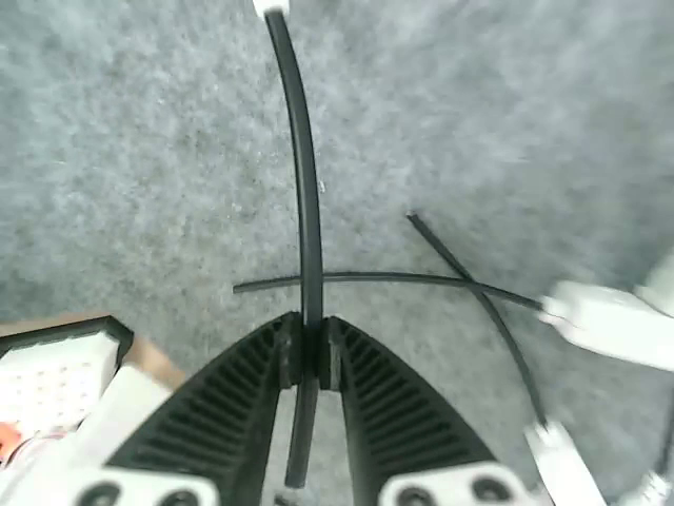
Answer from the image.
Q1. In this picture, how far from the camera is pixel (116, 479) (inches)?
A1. Approx. 2.8in.

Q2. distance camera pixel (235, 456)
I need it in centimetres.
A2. Approx. 8.2cm.

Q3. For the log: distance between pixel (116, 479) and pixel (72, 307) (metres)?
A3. Approx. 0.163m.

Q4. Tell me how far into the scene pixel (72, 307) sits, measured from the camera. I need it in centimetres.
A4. Approx. 21.2cm.

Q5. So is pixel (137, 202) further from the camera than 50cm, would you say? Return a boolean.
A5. False

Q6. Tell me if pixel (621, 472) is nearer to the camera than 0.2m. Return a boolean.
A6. False

